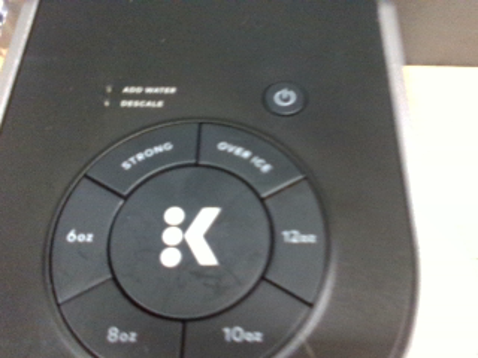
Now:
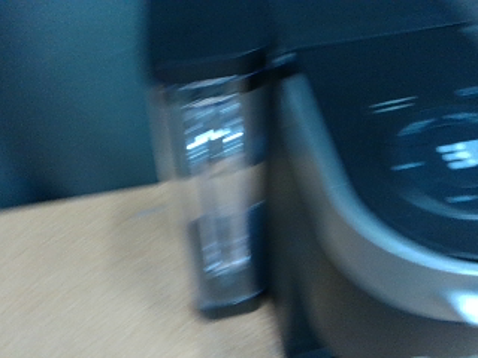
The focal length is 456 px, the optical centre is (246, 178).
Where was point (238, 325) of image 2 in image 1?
hidden
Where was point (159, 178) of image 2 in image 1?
hidden
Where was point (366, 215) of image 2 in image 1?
out of view
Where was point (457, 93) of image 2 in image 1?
[272, 99]
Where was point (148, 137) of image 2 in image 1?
out of view
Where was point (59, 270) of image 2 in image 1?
out of view
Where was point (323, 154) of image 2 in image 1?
out of view
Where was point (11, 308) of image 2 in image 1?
out of view
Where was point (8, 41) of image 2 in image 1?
out of view
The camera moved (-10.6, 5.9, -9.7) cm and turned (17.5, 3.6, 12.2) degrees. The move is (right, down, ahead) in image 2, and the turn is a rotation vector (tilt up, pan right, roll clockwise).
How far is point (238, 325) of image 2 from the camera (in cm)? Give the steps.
Match in image 1: hidden, so can't triangulate
Estimated depth ≈ 47.6 cm
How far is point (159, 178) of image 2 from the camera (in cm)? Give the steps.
Match in image 1: hidden, so can't triangulate
Estimated depth ≈ 62.2 cm
